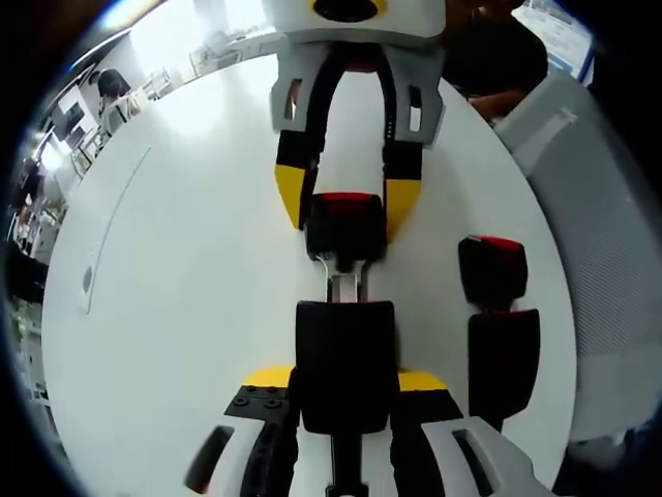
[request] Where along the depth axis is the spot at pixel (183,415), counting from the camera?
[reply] That's 107 millimetres.
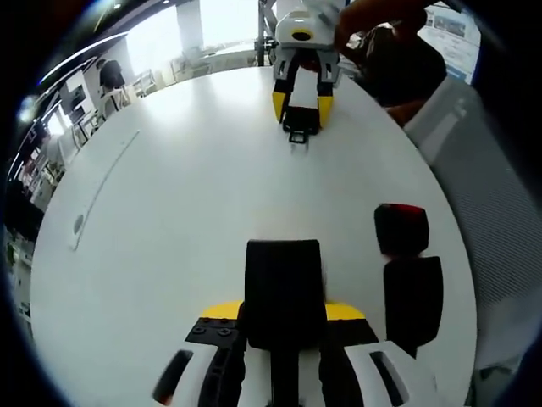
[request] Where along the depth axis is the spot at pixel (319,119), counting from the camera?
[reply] That's 224 millimetres.
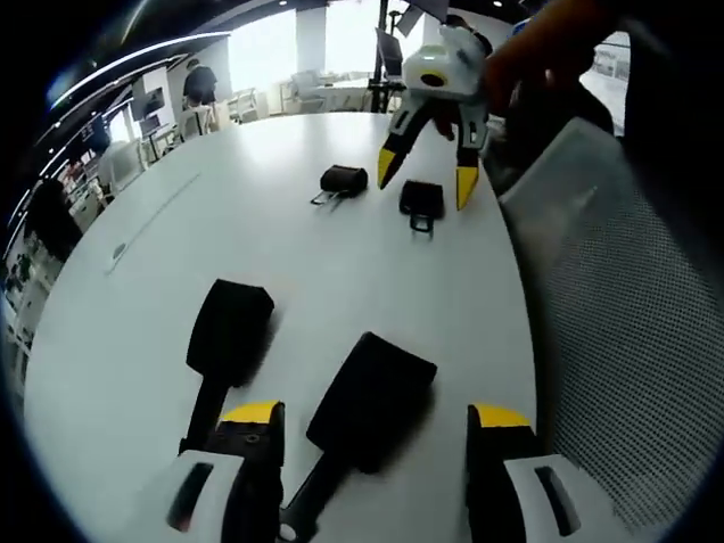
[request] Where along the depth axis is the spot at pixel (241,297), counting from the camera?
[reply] That's 156 millimetres.
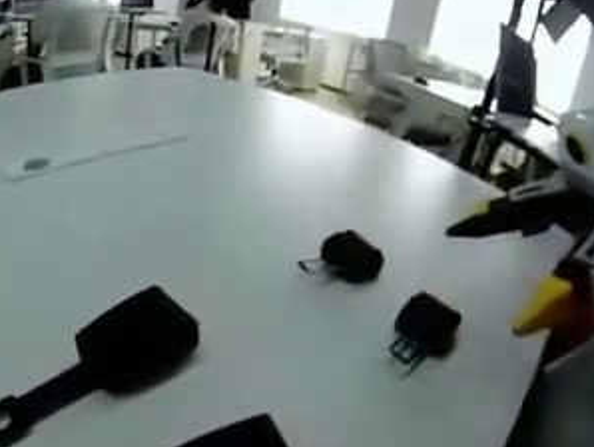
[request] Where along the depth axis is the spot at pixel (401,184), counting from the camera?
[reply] That's 643 millimetres.
